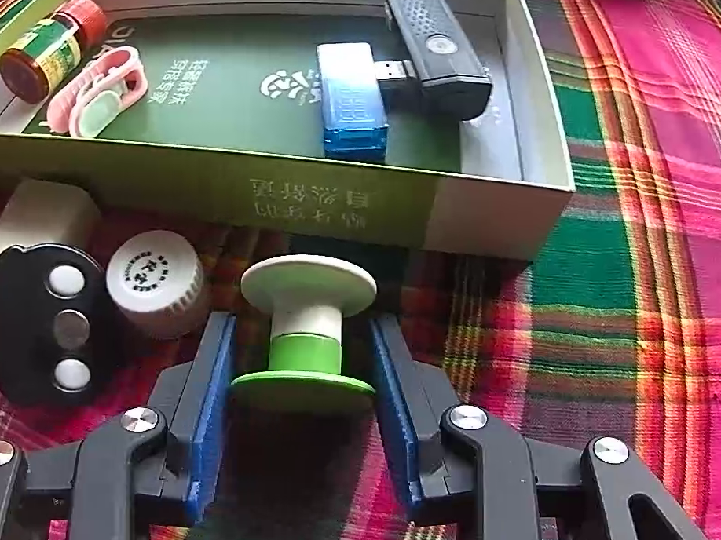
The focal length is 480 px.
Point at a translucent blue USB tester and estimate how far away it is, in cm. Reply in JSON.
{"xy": [354, 119], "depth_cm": 15.8}
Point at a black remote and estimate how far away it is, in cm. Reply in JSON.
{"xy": [450, 74], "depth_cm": 16.0}
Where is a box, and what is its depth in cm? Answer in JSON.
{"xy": [511, 184], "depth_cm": 11.4}
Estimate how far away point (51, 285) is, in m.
0.121
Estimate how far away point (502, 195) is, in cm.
11.8
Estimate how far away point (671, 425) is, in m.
0.097
